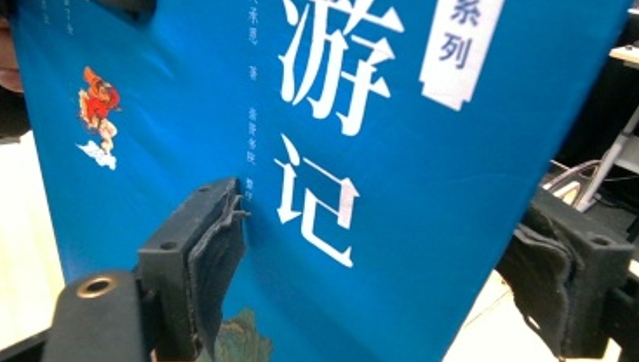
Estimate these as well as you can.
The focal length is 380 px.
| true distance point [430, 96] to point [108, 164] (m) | 0.14 |
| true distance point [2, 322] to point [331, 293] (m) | 0.30 |
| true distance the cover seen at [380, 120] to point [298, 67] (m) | 0.03 |
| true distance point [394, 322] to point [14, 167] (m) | 0.50 |
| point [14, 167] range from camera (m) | 0.43 |
